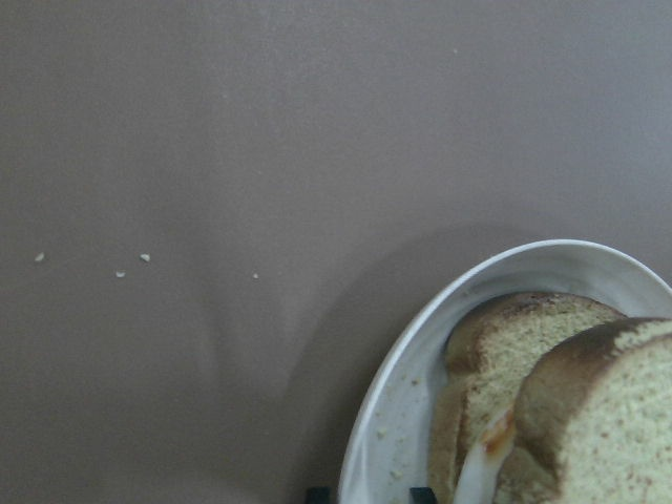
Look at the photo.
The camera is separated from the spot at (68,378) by 14.2 centimetres.
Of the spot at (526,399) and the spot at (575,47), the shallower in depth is the spot at (526,399).
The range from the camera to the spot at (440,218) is 20.0 centimetres.
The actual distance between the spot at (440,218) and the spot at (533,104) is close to 7.9 centimetres.
